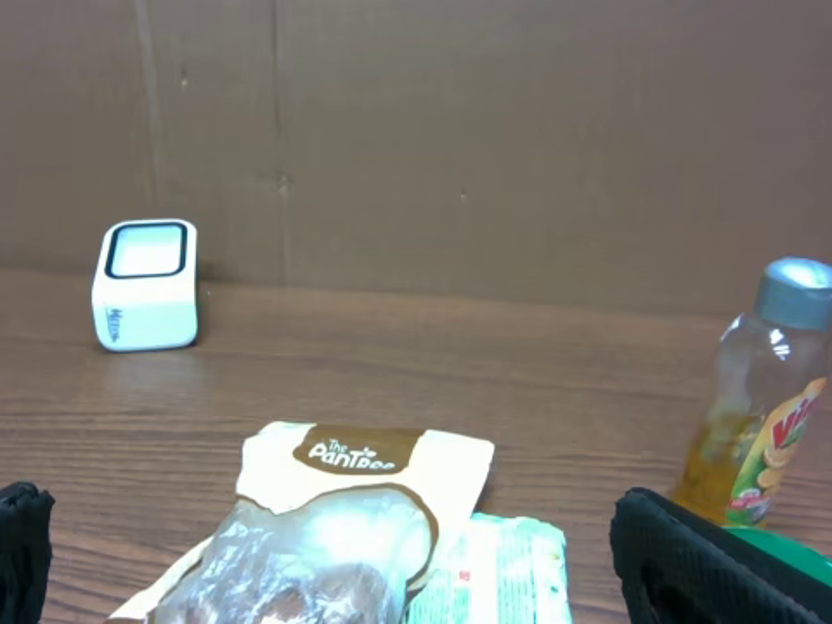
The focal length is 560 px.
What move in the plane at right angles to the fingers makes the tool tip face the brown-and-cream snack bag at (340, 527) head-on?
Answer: left by 3 millimetres / down by 139 millimetres
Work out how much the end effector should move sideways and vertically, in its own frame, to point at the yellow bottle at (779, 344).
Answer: right by 205 millimetres / down by 54 millimetres
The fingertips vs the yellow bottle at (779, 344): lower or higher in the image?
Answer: lower
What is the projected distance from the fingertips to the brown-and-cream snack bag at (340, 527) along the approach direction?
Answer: about 132 millimetres
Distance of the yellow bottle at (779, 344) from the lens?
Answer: about 264 millimetres
